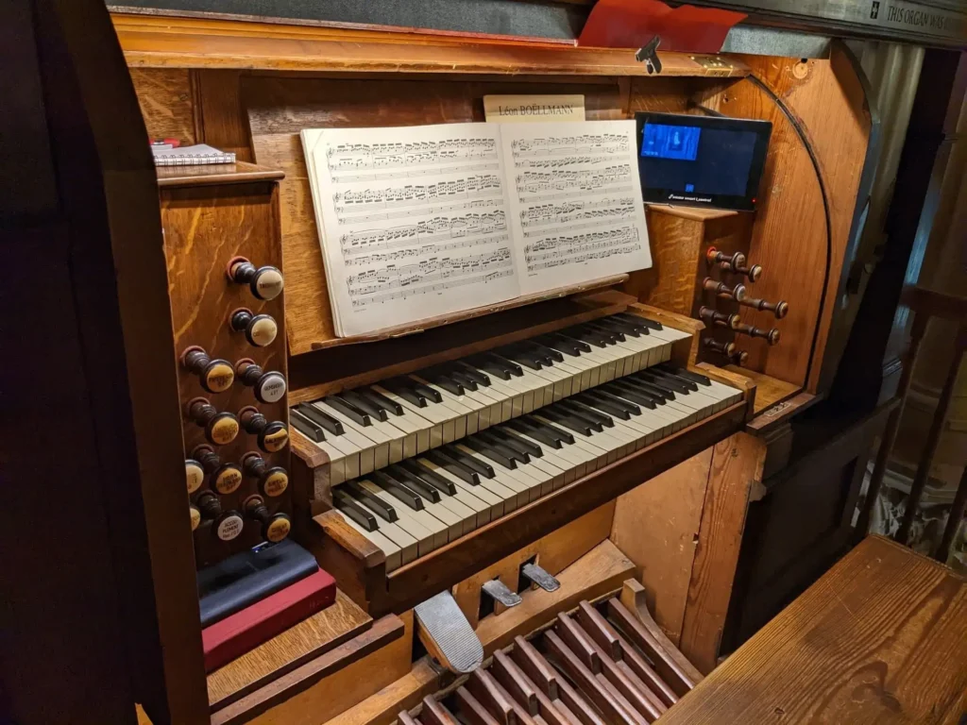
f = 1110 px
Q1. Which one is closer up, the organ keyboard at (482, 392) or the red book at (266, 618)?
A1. Closer: the red book

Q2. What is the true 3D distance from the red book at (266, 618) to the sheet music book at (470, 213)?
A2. I get 0.70 metres.

